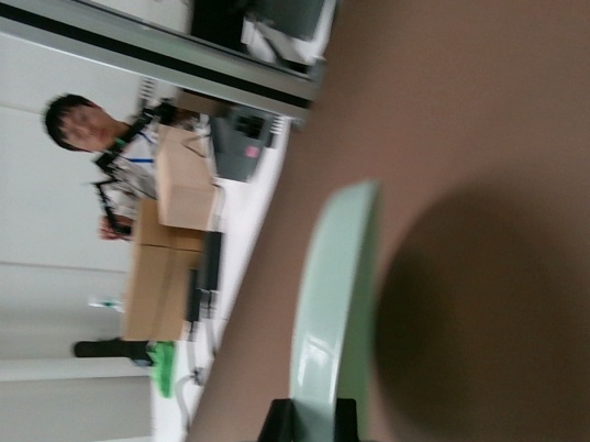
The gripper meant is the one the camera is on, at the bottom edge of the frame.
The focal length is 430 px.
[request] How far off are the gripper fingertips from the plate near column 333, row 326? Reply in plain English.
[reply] 4.0 cm in a straight line.
